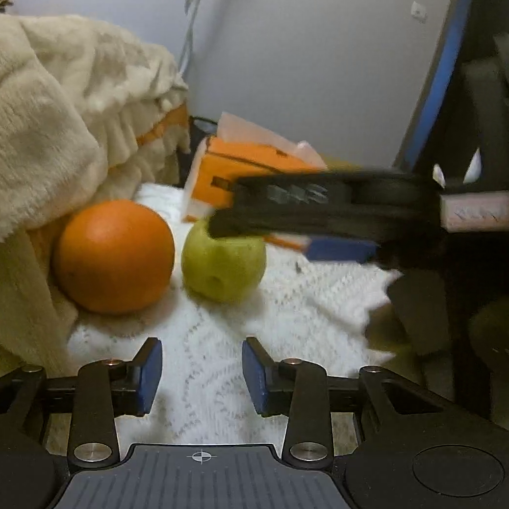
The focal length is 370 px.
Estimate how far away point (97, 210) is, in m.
0.204
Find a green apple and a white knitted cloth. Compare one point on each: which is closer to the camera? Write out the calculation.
Green apple: pixel (222, 270), depth ≈ 23.5 cm
White knitted cloth: pixel (306, 310), depth ≈ 27.5 cm
Comparison: 23.5 < 27.5
Answer: green apple
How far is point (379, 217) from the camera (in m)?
0.128
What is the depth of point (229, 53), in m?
1.559
